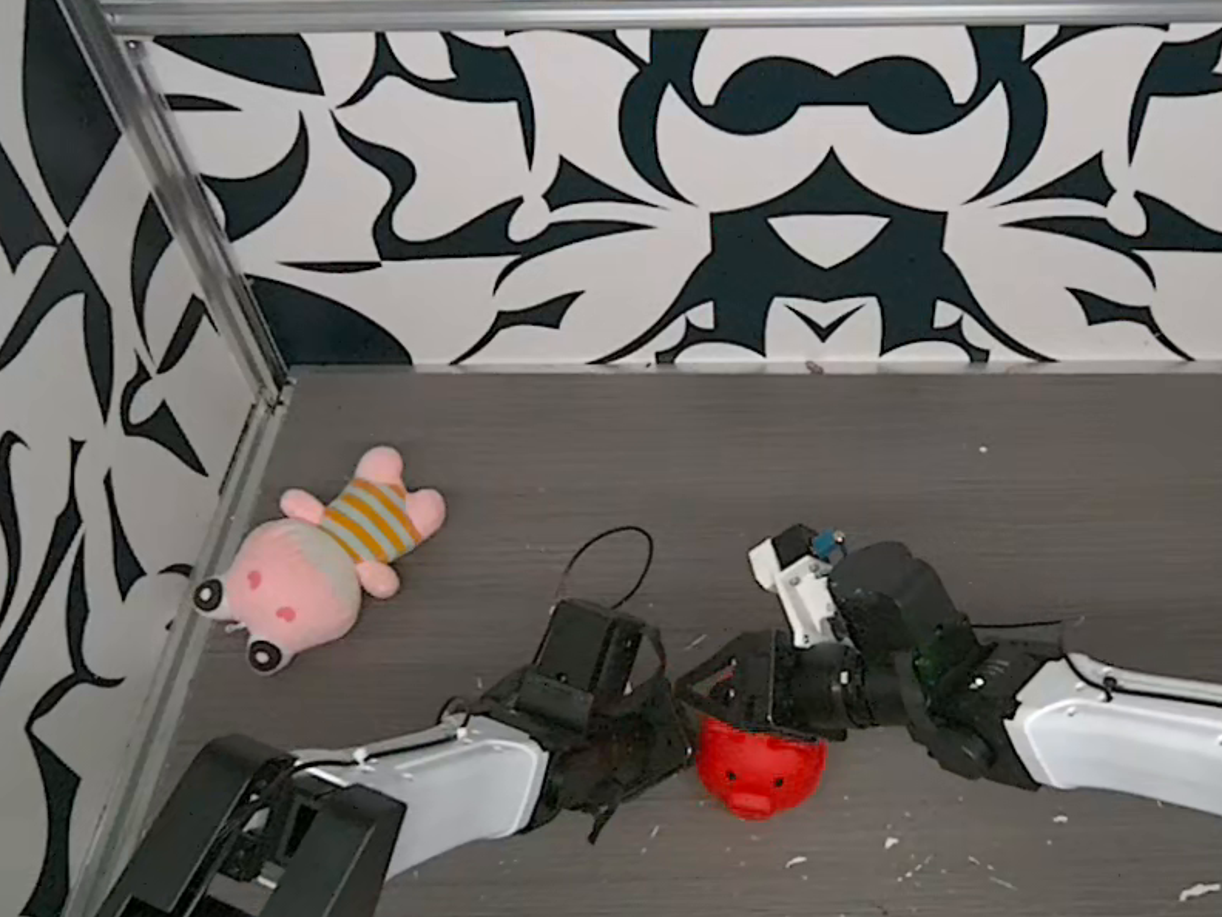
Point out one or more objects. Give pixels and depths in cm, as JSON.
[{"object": "pink plush pig toy", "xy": [303, 576], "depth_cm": 97.7}]
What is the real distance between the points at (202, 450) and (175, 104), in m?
0.33
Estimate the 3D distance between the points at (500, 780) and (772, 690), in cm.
19.4
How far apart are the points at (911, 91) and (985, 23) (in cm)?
8.6
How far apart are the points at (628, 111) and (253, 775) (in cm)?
72.5
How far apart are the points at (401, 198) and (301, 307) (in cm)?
18.4
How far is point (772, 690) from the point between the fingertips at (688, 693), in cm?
11.0
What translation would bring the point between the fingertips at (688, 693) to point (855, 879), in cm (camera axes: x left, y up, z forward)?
-12.4, -14.8, 4.2
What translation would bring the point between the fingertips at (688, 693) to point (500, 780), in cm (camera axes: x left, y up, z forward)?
8.6, -1.0, -21.4
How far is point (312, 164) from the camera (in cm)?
108.4
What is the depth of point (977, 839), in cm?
90.6
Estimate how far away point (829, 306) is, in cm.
121.7
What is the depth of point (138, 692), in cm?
103.9
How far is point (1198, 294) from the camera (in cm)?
120.1
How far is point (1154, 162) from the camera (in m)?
1.09
